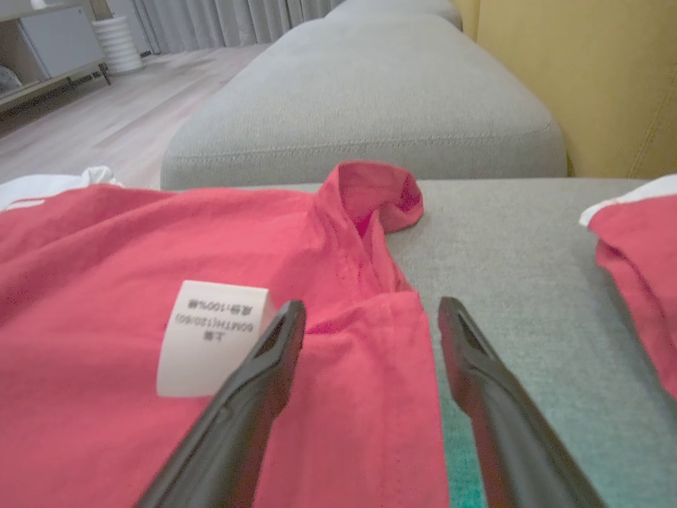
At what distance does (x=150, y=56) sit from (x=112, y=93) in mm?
1202

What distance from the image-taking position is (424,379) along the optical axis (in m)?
0.101

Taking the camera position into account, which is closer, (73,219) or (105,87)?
(73,219)

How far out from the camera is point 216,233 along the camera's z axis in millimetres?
212

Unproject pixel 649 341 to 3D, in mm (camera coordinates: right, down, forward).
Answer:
(107, 30, 107)

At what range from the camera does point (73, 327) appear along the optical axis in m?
0.156

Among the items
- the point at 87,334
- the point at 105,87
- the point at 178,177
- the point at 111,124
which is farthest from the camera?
the point at 105,87

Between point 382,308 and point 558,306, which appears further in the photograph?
point 558,306

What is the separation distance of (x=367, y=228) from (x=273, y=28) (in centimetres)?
360.4

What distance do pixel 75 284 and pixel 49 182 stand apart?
0.192m

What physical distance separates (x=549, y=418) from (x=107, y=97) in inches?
111.51

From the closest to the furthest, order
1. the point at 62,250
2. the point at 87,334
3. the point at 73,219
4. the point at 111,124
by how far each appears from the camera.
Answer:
1. the point at 87,334
2. the point at 62,250
3. the point at 73,219
4. the point at 111,124

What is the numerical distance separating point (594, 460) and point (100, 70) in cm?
335.9

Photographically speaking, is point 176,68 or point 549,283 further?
point 176,68

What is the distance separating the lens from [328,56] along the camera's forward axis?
65.9cm

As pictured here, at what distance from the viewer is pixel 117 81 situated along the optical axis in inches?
103.55

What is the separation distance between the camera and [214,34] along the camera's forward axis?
10.711 ft

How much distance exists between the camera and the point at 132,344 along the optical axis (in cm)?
13.0

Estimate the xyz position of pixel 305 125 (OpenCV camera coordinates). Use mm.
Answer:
(-41, -159, 453)

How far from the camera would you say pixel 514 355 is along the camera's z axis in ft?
0.412

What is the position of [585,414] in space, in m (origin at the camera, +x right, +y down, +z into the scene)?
(0.083, 0.054, 0.105)

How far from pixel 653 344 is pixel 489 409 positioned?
3.38 inches

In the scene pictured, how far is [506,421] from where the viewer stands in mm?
63
